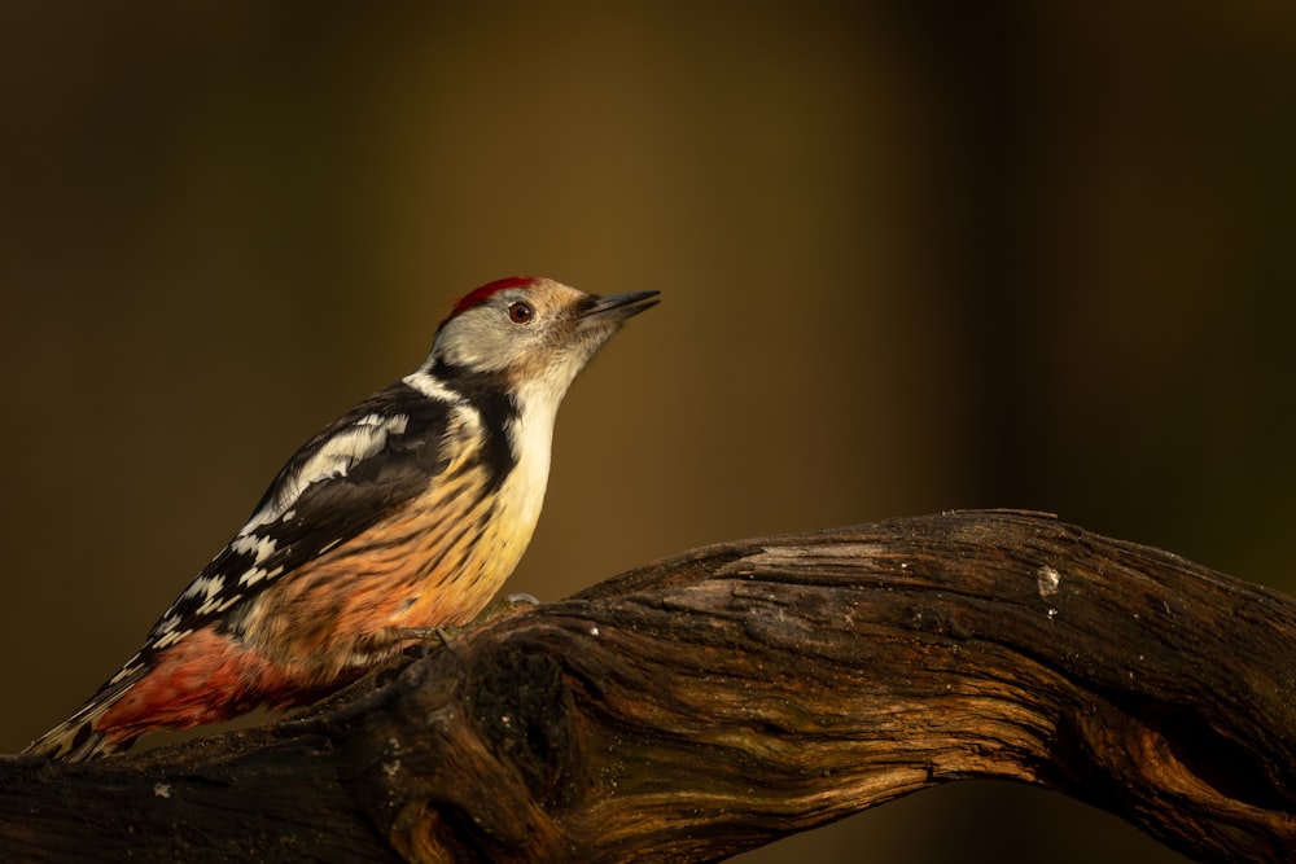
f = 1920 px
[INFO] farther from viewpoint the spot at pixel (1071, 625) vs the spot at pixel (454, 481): spot at pixel (454, 481)
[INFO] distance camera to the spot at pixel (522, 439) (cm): 50.8
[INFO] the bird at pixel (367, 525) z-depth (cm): 48.6
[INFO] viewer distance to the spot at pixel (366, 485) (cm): 49.0
